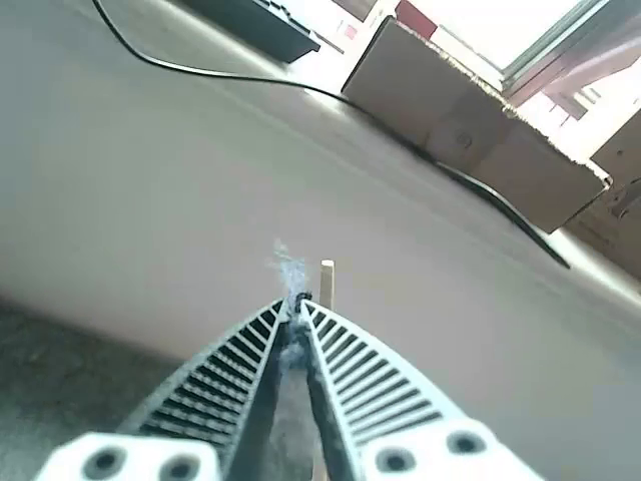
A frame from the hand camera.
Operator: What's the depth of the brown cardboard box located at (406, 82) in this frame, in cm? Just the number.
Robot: 27.3
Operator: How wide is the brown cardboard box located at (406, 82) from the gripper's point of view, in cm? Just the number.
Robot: 5.1
